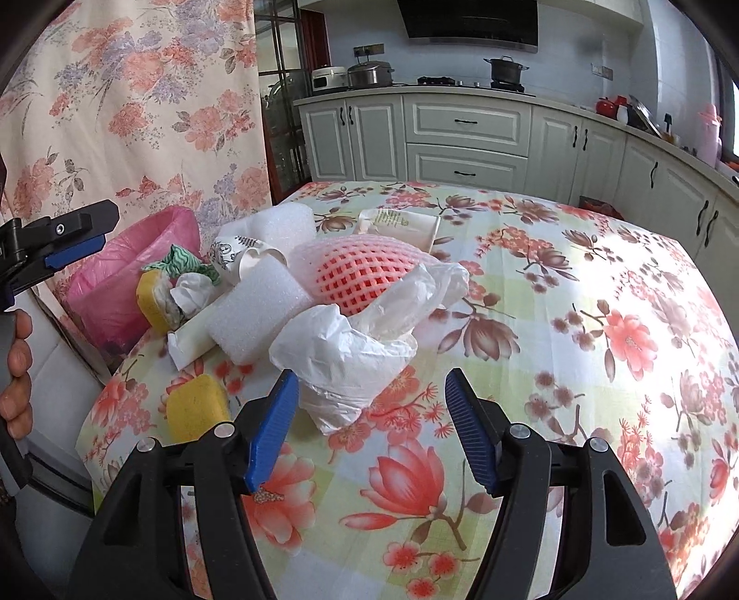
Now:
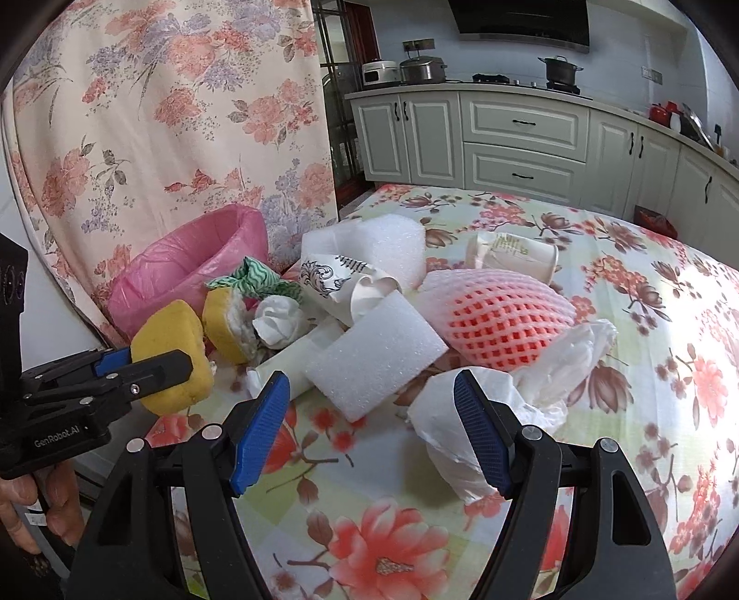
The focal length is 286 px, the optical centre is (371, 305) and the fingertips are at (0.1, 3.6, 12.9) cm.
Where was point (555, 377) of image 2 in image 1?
[389, 309]
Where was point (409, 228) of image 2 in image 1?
[298, 211]
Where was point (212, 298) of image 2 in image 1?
[144, 278]
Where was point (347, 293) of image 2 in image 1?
[237, 262]
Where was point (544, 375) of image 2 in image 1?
[374, 307]
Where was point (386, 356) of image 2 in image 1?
[258, 307]
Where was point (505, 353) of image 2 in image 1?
[360, 300]
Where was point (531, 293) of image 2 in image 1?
[386, 249]
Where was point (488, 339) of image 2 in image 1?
[344, 289]
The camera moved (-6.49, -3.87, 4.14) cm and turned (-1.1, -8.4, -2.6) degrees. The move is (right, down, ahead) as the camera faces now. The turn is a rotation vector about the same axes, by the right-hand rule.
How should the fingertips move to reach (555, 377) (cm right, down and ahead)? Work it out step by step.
In image 1: (389, 309)
Lens distortion: too large to triangulate
Depth ≈ 12.7 cm
Right of the camera ≈ 9.9 cm
Down from the camera ≈ 3.9 cm
Offset = (right, down, depth) - fingertips = (9.9, 3.9, 12.7) - (0.1, 3.6, 12.9) = (9.8, 0.3, -0.2) cm
Between the fingers? no
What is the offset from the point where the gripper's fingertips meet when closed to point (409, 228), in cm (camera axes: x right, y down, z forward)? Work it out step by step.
In image 1: (298, 211)
Lens distortion: too large to triangulate
Depth ≈ 25.1 cm
Right of the camera ≈ 3.5 cm
Down from the camera ≈ -7.0 cm
Offset = (right, down, depth) - fingertips = (3.5, -7.0, 25.1) - (0.1, 3.6, 12.9) = (3.4, -10.6, 12.2) cm
Between the fingers? no
